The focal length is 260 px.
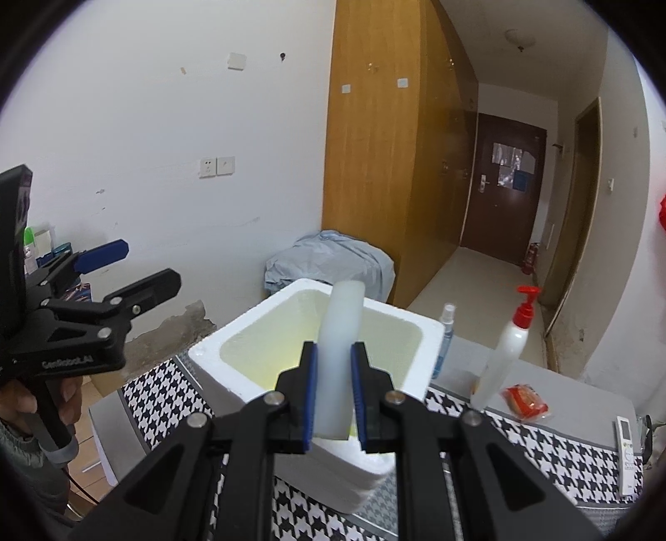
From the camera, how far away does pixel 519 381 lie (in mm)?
347

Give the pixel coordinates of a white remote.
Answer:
[627,454]

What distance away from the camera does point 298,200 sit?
143.6 centimetres

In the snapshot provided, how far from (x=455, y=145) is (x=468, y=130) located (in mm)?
740

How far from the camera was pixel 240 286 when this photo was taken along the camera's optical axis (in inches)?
51.20

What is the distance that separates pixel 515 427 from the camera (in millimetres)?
267

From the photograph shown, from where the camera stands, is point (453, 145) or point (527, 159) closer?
point (453, 145)

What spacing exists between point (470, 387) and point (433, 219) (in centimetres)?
169.8

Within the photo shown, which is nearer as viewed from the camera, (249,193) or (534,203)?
(249,193)

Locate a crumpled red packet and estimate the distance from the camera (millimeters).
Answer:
(525, 400), 285 millimeters

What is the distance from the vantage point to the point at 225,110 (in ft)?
2.808

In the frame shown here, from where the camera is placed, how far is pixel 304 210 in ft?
4.948

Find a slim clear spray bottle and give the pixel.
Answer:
(444, 341)

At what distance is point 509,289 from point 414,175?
6.514 feet

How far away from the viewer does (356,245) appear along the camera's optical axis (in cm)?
148.3

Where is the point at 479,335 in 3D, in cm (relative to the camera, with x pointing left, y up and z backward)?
(-108.3, -38.9, -164.7)

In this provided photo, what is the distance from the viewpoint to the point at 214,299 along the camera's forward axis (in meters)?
1.188

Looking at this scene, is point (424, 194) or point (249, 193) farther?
point (424, 194)

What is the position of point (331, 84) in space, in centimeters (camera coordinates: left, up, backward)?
(1.2, 123.3, -123.1)

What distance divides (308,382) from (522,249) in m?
3.902
